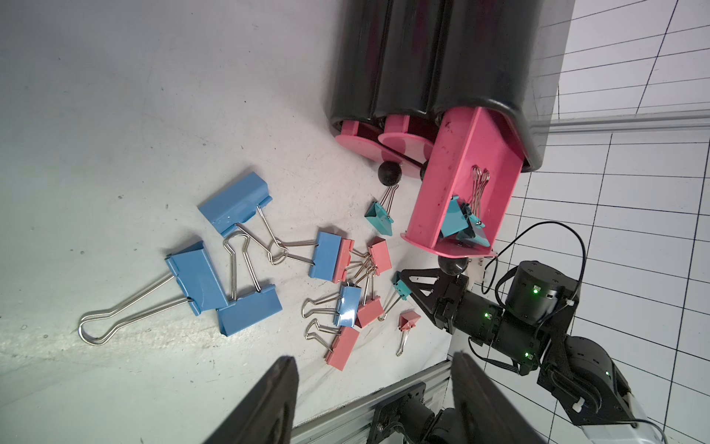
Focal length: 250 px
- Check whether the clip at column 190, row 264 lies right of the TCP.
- no
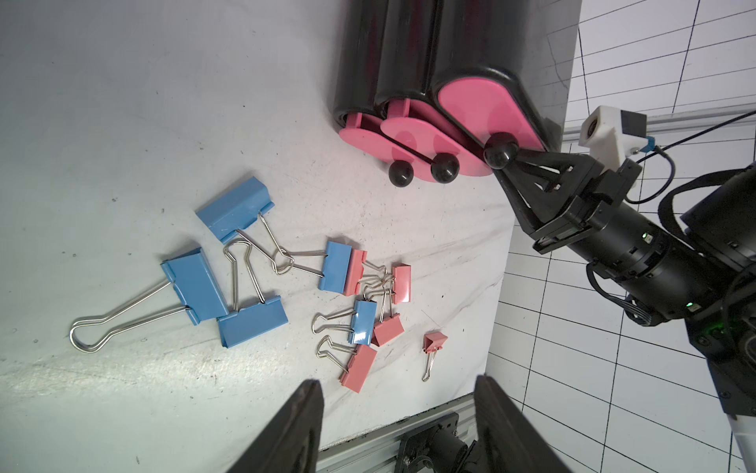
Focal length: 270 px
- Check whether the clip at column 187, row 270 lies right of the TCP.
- no
